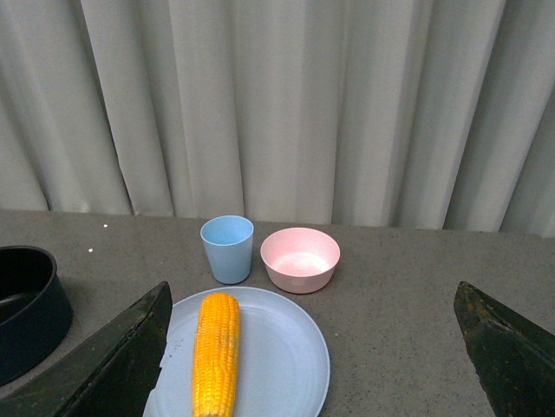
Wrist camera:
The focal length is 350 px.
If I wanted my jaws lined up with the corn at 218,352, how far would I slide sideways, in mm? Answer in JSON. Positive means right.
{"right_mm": -72}

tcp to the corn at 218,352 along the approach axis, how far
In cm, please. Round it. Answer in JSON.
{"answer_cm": 17}

